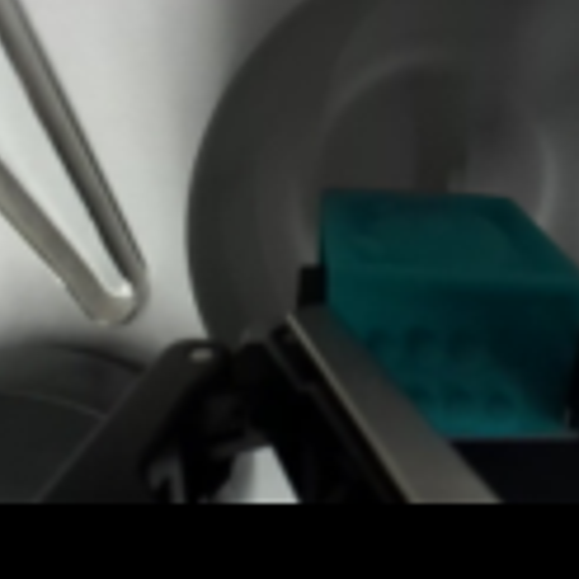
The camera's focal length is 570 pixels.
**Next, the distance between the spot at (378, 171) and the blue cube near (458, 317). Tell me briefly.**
Somewhere around 0.114 m.

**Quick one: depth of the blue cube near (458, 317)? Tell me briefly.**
0.116 m, roughly.

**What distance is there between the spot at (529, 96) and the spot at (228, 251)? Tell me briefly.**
Straight line: 0.126 m.

